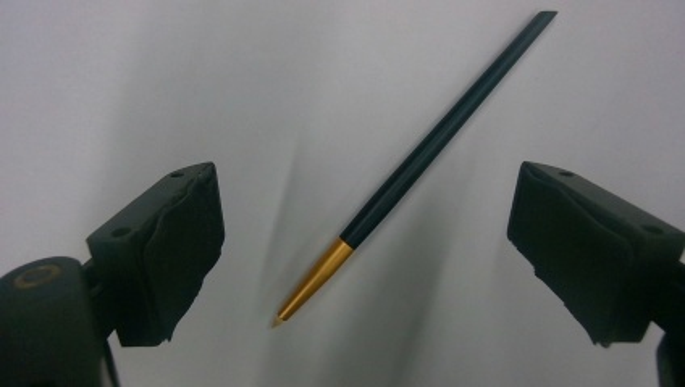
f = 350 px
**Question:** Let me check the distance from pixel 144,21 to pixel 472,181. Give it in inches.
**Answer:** Approximately 5.2 inches

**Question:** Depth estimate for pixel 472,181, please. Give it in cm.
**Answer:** Approximately 12.8 centimeters

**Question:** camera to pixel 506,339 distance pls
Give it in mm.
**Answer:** Approximately 132 millimeters

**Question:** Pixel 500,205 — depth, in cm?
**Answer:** Approximately 12.9 centimeters

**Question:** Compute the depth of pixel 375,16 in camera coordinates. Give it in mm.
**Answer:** Approximately 125 millimeters

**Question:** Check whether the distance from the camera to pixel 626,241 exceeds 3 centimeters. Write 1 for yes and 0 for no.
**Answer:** 1

